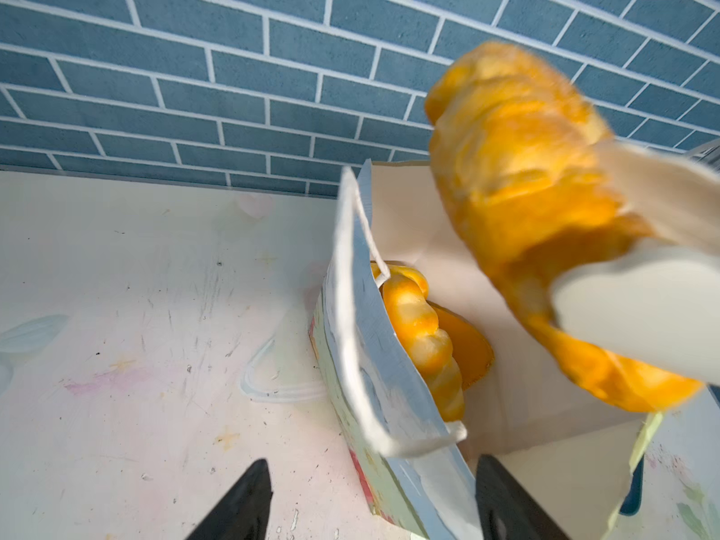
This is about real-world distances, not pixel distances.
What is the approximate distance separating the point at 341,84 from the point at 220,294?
29.3 centimetres

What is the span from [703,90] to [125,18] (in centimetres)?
76.8

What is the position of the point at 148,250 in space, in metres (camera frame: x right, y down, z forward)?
(-0.279, -0.022, 0.417)

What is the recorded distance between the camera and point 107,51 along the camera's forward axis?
1.117 feet

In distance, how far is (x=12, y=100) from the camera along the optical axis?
0.368m

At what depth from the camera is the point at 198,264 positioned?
422 mm

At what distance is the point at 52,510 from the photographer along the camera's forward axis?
27.2 centimetres

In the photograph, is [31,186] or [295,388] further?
[31,186]

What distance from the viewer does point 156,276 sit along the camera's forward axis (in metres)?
0.401

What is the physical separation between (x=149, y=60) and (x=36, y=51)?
0.329ft

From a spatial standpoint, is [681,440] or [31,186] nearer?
[31,186]

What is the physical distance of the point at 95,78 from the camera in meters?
0.359

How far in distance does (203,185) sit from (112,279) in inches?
6.97

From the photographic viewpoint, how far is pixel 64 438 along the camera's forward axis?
0.983 ft

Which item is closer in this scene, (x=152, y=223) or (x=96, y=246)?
(x=96, y=246)

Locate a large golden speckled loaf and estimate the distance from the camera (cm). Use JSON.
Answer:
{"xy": [521, 187], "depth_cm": 6.8}

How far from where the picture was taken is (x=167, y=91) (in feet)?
1.236

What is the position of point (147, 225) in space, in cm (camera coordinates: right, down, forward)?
(-29.1, -5.6, 43.6)
